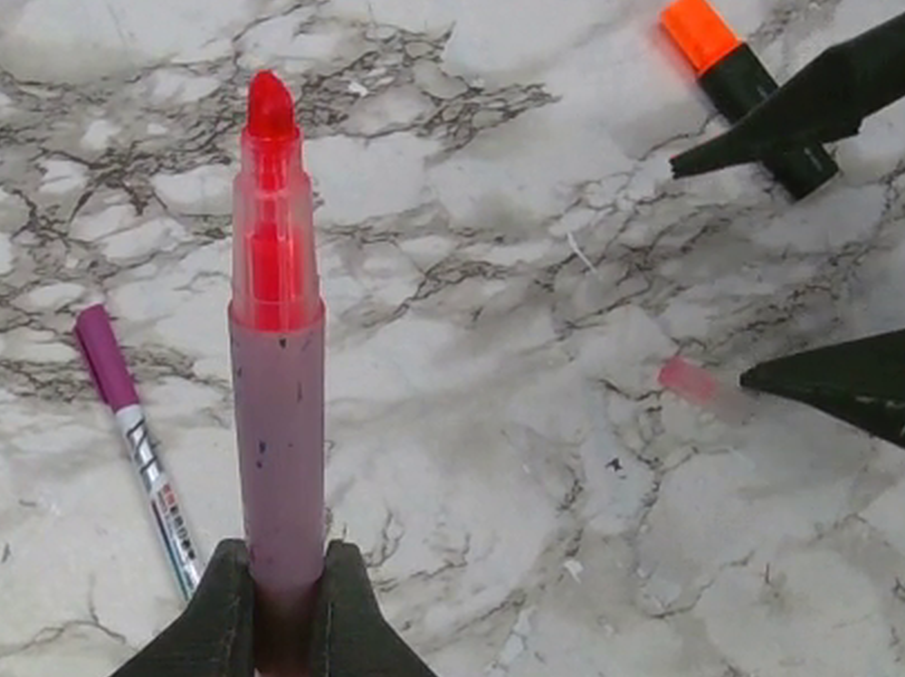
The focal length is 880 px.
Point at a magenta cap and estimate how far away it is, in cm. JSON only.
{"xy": [103, 360], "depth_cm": 33.0}
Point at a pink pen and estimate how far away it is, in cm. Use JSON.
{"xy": [278, 311], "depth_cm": 9.5}
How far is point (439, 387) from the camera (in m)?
0.36
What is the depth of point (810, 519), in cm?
37.0
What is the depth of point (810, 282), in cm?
39.5
